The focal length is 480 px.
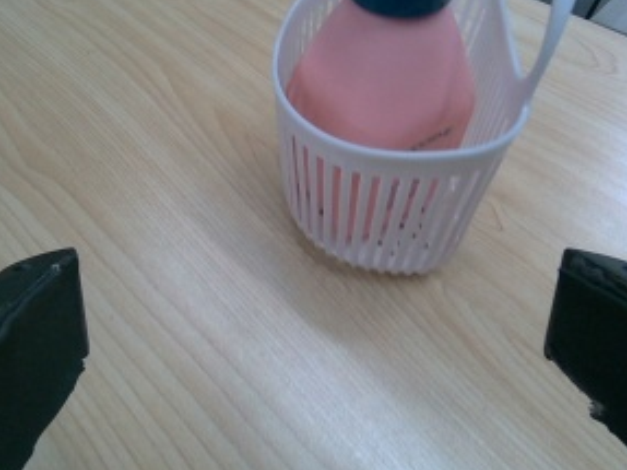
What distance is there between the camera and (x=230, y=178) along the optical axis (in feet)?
0.894

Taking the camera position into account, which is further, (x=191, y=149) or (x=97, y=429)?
(x=191, y=149)

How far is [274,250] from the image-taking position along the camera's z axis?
246mm

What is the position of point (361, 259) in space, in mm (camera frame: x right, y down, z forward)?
(22, 11, 227)

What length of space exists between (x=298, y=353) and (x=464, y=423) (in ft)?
0.244

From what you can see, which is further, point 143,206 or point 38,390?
point 143,206

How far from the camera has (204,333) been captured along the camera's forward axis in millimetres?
217

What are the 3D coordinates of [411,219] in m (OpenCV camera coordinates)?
(0.039, -0.006, 0.193)

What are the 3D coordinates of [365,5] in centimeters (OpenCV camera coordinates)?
(1.9, -8.5, 17.8)

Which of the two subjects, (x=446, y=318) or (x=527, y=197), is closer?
(x=446, y=318)

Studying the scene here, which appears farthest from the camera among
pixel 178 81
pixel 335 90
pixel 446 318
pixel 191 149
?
pixel 178 81

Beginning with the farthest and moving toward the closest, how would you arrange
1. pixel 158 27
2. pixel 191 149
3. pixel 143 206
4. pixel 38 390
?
pixel 158 27 → pixel 191 149 → pixel 143 206 → pixel 38 390

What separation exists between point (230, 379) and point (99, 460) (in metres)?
0.061

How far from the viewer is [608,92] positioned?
1.081ft

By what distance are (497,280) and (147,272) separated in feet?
0.571

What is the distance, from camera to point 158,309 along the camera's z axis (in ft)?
0.730

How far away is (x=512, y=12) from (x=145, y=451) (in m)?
0.395

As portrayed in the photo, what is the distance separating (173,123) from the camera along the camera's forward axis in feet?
0.975

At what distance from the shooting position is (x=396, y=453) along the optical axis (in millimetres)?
193

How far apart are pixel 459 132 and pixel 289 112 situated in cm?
8.5

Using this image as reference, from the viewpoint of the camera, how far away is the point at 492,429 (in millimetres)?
200

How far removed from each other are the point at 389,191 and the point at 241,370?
102 mm

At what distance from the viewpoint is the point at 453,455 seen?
194mm
